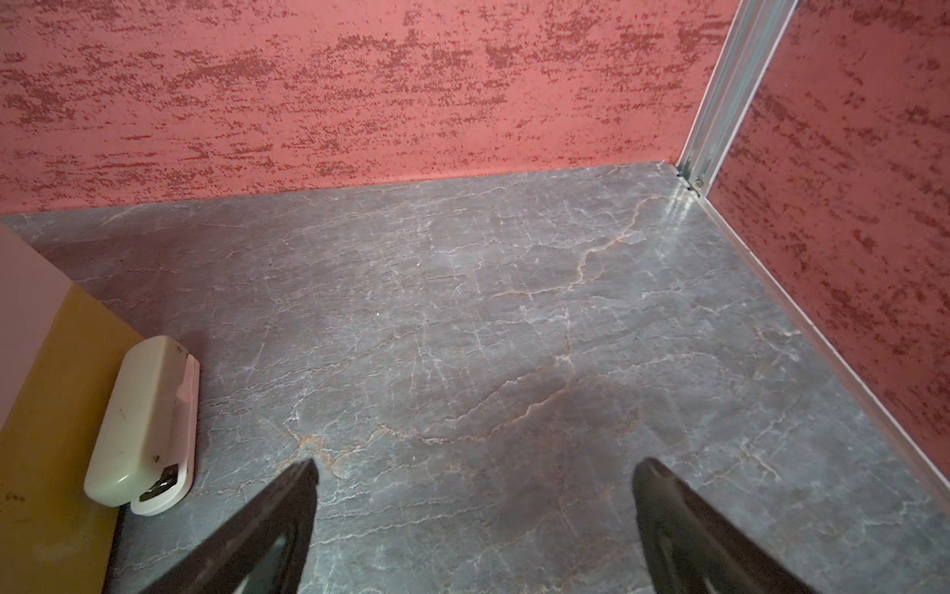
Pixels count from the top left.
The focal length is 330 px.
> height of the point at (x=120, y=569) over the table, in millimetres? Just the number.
0
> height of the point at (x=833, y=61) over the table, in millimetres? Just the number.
123
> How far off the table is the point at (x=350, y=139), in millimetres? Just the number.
44
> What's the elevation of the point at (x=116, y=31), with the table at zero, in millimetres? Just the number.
159
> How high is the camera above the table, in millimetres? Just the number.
217
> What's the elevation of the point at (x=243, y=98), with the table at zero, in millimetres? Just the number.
95
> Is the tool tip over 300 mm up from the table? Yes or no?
no
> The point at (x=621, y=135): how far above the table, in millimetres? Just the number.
23
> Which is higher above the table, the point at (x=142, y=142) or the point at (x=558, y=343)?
point at (x=142, y=142)
